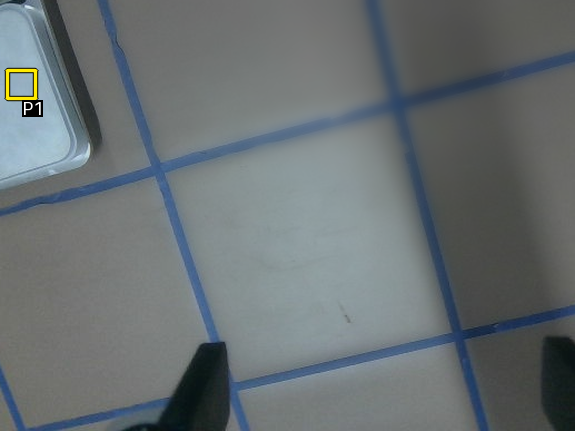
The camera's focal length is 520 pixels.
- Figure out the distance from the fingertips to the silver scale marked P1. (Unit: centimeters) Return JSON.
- {"estimate_cm": 44.0}
